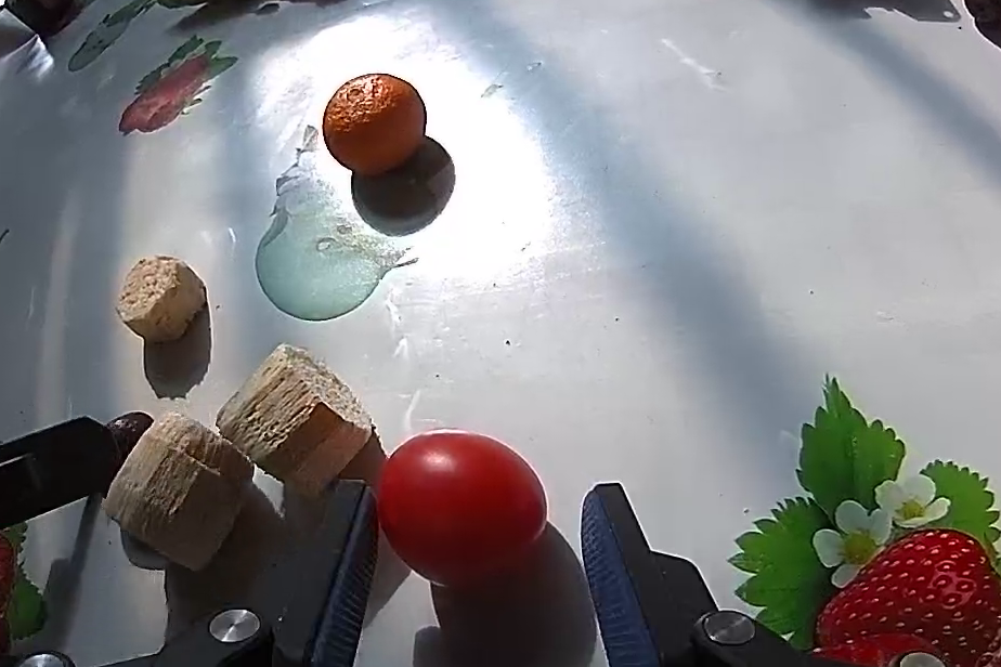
the red tomato at pixel (x=457, y=499) est. width: 3.0 cm
camera-to-red tomato at pixel (x=457, y=499) distance: 11.3 cm
the orange at pixel (x=373, y=123) est. width: 3.2 cm
the orange at pixel (x=373, y=123) camera distance: 18.9 cm
